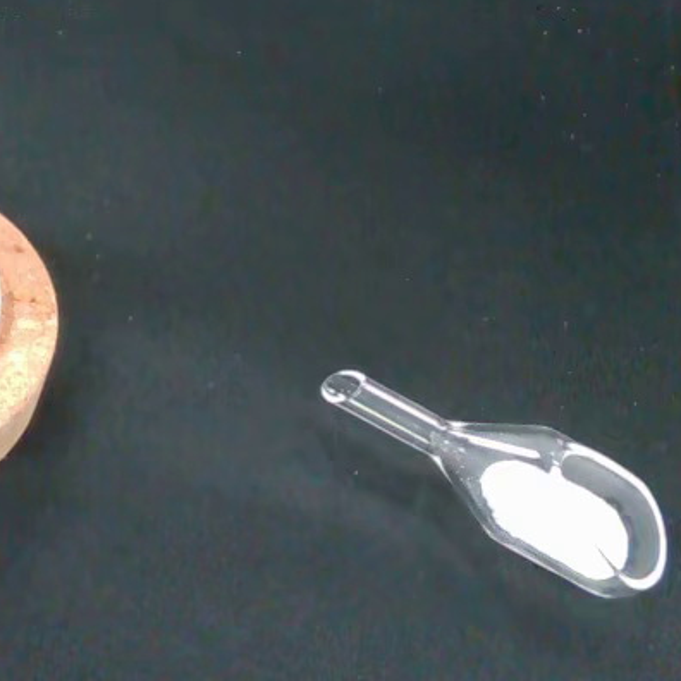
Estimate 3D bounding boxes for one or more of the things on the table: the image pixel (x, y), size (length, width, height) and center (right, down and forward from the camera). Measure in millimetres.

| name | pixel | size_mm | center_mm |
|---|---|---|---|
| glass weighing funnel | [558, 503] | [105, 32, 23] | [43, 39, 306] |

